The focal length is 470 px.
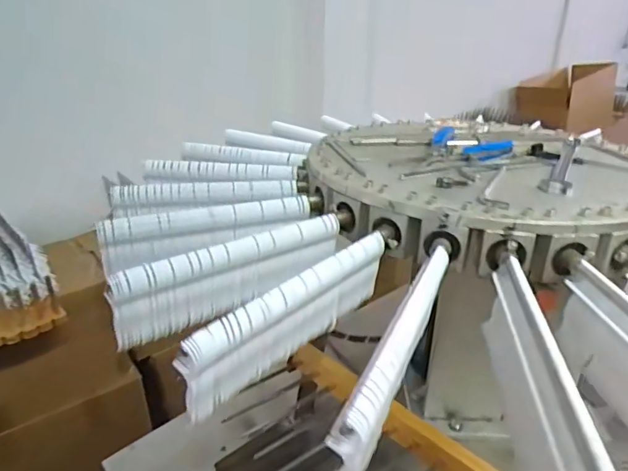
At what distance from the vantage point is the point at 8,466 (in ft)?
4.07

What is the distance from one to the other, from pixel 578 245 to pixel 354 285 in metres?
0.19

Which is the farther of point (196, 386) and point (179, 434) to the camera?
point (179, 434)

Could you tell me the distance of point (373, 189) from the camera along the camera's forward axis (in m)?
0.45

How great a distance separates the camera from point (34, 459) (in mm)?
1281

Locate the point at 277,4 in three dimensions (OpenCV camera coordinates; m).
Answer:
(-0.121, -0.771, 1.577)

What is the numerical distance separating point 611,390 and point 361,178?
27.5 cm

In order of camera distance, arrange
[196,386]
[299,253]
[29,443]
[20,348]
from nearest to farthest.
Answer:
[196,386]
[299,253]
[20,348]
[29,443]

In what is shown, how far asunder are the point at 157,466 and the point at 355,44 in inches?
73.29

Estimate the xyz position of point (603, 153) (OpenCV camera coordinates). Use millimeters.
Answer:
(345, -98, 563)

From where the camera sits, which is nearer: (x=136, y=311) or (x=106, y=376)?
(x=136, y=311)

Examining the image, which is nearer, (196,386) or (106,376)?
(196,386)

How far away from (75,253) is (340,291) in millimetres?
923

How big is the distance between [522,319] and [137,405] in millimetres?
1337

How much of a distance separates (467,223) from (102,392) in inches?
47.93

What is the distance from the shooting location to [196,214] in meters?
0.47

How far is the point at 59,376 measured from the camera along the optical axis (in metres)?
1.19

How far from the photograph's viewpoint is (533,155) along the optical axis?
1.818 feet

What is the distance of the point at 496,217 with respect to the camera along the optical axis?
1.306 feet

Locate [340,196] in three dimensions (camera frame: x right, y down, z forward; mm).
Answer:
(27, -40, 477)

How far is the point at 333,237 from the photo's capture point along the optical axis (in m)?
0.46

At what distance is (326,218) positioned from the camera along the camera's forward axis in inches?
18.05

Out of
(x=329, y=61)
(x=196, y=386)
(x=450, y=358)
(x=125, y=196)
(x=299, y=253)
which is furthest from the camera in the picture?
(x=329, y=61)
